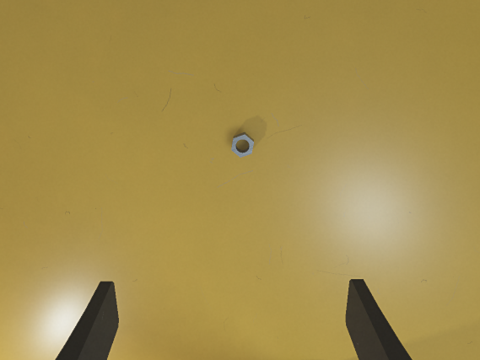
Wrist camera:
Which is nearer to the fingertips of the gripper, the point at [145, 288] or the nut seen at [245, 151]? nut seen at [245, 151]
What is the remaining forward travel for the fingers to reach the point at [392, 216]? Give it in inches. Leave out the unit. 11.1
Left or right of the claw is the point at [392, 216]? right
